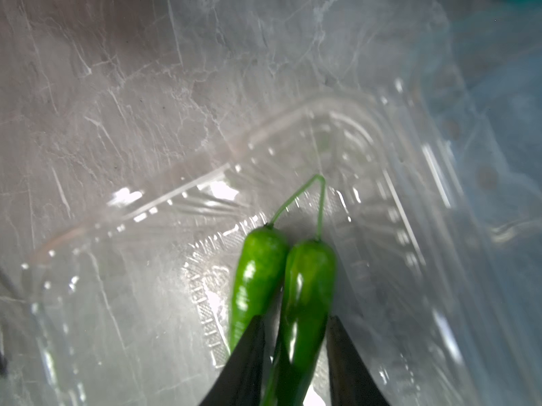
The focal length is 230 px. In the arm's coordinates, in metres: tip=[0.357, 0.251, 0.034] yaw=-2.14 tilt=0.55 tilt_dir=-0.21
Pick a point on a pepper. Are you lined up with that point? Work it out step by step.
Pepper: pixel (311, 264)
Where the gripper would land: (295, 328)
Offset right in the image ≈ 0.006 m
Offset up in the image ≈ 0.024 m
Image right, in the arm's axes = (cos(yaw), sin(yaw)) = (cos(-2.14), sin(-2.14)) = (-0.539, -0.842)
Image up, in the arm's axes = (-sin(yaw), cos(yaw)) = (0.842, -0.539)
Move = offset right × image right + offset up × image up = 0.006 × (-0.539, -0.842) + 0.024 × (0.842, -0.539) = (0.017, -0.018) m
Target = tip + move = (0.357, 0.251) + (0.017, -0.018) = (0.374, 0.233) m
Length of the move = √(0.017² + (-0.018)²) = 0.025 m
Lined up (within 0.02 m)? 0.025 ≥ 0.02, so no
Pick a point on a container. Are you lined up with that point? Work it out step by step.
Container: pixel (474, 229)
Where the gripper would land: (295, 328)
Offset right in the image ≈ 0.076 m
Offset up in the image ≈ 0.038 m
Image right, in the arm's axes = (cos(yaw), sin(yaw)) = (cos(-2.14), sin(-2.14)) = (-0.539, -0.842)
Image up, in the arm's axes = (-sin(yaw), cos(yaw)) = (0.842, -0.539)
Move = offset right × image right + offset up × image up = 0.076 × (-0.539, -0.842) + 0.038 × (0.842, -0.539) = (-0.009, -0.084) m
Target = tip + move = (0.357, 0.251) + (-0.009, -0.084) = (0.348, 0.167) m
Length of the move = √((-0.009)² + (-0.084)²) = 0.084 m
Lined up (within 0.02 m)? 0.084 ≥ 0.02, so no
